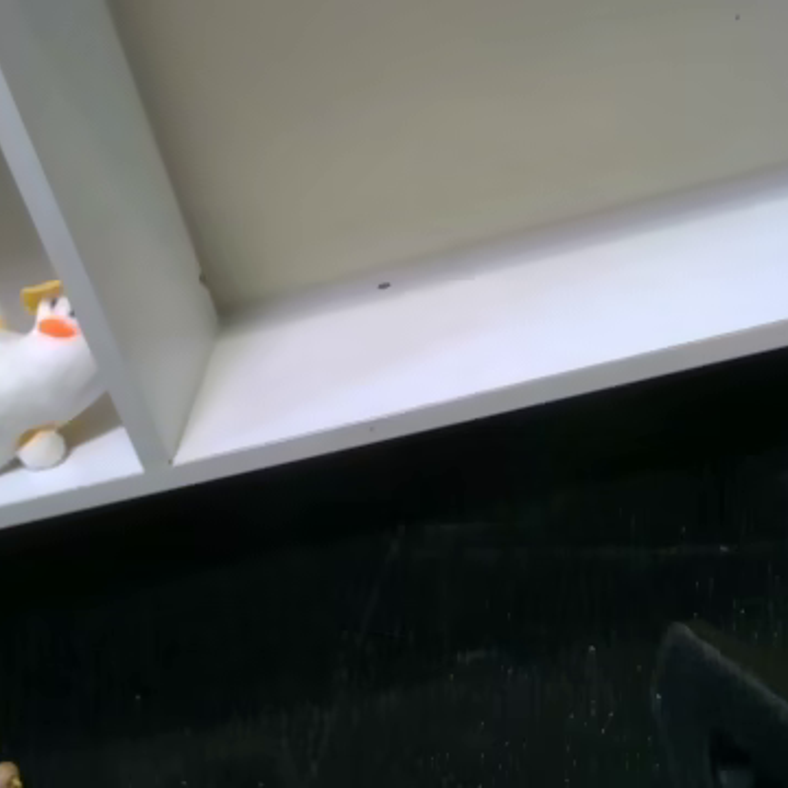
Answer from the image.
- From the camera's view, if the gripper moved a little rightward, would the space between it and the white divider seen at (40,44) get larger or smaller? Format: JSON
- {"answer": "larger"}
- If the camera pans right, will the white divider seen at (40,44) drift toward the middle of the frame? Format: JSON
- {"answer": "no"}
